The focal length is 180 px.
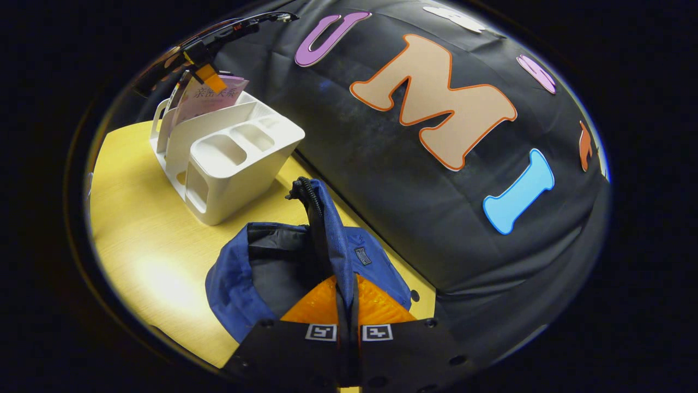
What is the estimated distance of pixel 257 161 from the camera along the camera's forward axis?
0.745 feet

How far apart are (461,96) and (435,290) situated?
79.2 centimetres

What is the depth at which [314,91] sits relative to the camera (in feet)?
1.38

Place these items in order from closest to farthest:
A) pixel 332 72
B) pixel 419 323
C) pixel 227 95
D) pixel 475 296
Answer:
pixel 419 323 < pixel 227 95 < pixel 332 72 < pixel 475 296

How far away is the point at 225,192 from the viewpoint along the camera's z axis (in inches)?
8.04

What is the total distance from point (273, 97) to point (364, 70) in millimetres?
349

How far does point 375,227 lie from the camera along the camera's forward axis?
58.1 cm

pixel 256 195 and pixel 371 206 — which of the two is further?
pixel 371 206

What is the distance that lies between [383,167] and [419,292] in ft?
1.69

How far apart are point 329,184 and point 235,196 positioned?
36.9cm

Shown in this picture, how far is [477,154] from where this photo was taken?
13.08 inches

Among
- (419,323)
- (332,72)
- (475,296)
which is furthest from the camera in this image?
(475,296)

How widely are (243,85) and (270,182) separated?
288mm

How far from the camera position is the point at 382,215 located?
544 millimetres

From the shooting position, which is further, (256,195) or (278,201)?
(278,201)

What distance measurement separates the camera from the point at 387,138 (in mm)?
420

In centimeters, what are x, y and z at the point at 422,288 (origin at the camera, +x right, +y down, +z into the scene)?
(27.9, 38.1, 55.4)

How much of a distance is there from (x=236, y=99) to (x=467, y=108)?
1.853 ft

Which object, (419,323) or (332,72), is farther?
(332,72)

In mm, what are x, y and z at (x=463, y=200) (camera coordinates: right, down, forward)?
(310, -2, 403)

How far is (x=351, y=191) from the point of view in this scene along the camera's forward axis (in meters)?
0.55

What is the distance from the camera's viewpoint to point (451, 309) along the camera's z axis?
1.658 feet

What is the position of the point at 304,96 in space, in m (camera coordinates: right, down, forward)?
(-0.142, -0.371, 0.441)
